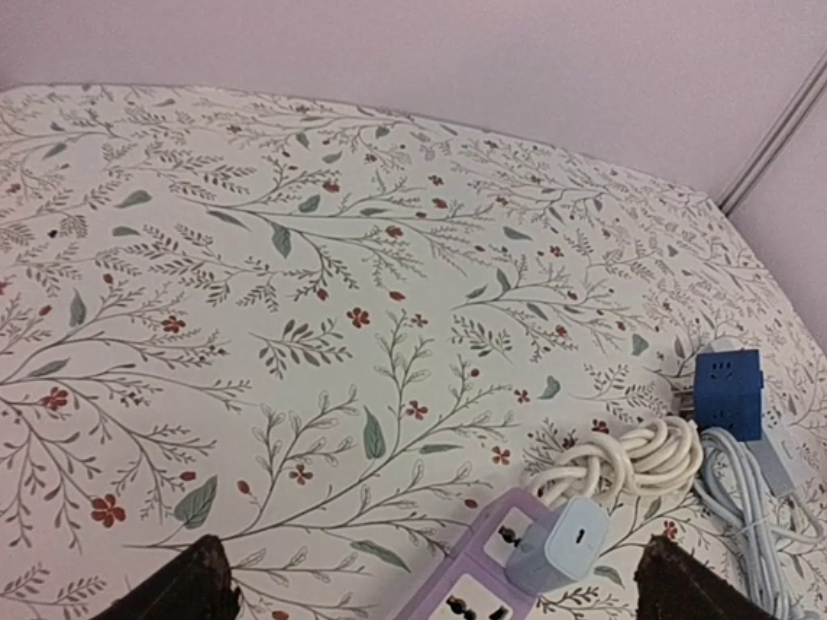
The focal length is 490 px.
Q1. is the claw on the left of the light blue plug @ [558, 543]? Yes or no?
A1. Yes.

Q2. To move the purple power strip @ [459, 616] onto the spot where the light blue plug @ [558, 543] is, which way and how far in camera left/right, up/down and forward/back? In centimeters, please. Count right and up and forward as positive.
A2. +4.4, +4.0, -0.3

